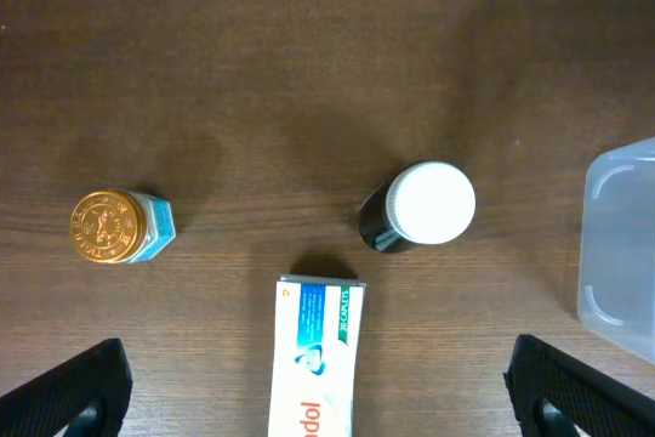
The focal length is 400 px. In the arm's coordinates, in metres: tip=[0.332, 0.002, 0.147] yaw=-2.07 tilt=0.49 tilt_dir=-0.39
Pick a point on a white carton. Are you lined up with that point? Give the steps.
White carton: pixel (317, 301)
Where the gripper would land: (333, 286)
Gap right in the image ≈ -0.009 m
Gap up in the image ≈ -0.008 m
Image right, in the arm's axes = (cos(yaw), sin(yaw)) = (cos(-2.07), sin(-2.07)) = (-0.479, -0.878)
Image up, in the arm's axes = (-sin(yaw), cos(yaw)) = (0.878, -0.479)
Move = gap right × image right + gap up × image up = -0.009 × (-0.479, -0.878) + (-0.008) × (0.878, -0.479) = (-0.003, 0.012) m
New position = tip + move = (0.332, 0.002) + (-0.003, 0.012) = (0.329, 0.014) m
Length of the move = √((-0.003)² + 0.012²) = 0.012 m
Lined up (within 0.02 m)? 0.012 < 0.02, so yes
